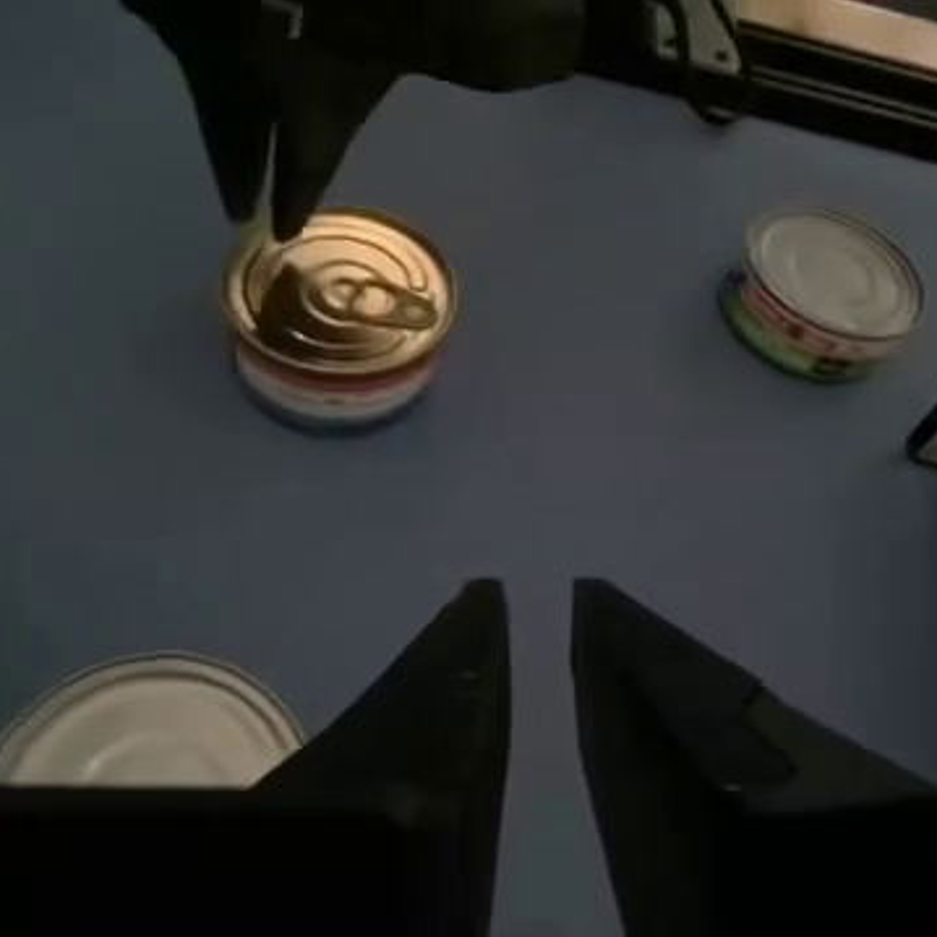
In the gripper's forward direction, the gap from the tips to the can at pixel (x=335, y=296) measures 9 inches.
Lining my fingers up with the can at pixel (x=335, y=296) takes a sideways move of 2 inches to the left.
